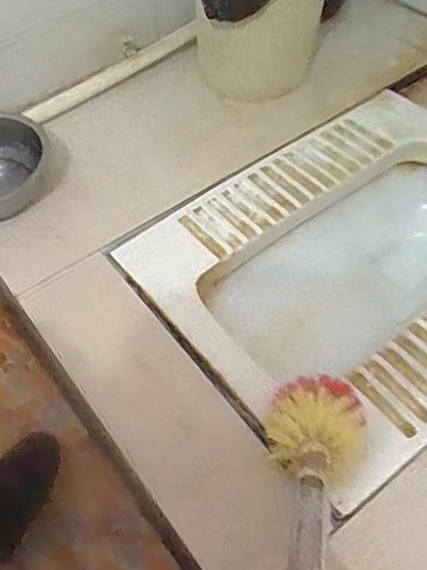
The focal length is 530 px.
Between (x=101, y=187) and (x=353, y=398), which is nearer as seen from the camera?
(x=353, y=398)

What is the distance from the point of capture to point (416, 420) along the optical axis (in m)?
0.55

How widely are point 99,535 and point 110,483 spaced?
64mm

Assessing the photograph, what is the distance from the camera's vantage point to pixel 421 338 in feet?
1.97

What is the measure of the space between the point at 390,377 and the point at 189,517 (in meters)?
0.26

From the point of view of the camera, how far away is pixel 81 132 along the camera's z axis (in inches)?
31.51

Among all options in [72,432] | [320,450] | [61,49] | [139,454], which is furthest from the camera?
[61,49]

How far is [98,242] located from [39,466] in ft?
1.01

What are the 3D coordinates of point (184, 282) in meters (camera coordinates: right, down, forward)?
(-0.037, -0.003, 0.642)

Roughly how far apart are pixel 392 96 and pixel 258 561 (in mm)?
720

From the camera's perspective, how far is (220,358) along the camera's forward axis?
0.60 m

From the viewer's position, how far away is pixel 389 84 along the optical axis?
89.4 centimetres

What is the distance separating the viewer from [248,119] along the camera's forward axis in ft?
2.73

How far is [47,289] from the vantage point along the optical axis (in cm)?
63.2

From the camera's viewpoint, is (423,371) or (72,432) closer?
(423,371)

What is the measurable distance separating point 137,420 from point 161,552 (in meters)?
0.21

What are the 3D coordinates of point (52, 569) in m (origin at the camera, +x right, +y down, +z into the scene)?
(-0.196, 0.346, 0.626)

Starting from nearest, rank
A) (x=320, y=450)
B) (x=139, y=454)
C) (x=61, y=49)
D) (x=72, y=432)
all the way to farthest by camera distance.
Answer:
(x=320, y=450) → (x=139, y=454) → (x=72, y=432) → (x=61, y=49)

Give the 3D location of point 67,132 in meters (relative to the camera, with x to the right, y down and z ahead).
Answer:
(-0.223, -0.232, 0.794)

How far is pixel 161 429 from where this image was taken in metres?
0.55

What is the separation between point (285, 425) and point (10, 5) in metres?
0.67

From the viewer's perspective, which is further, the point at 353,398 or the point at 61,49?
the point at 61,49

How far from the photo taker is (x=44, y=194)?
726 mm
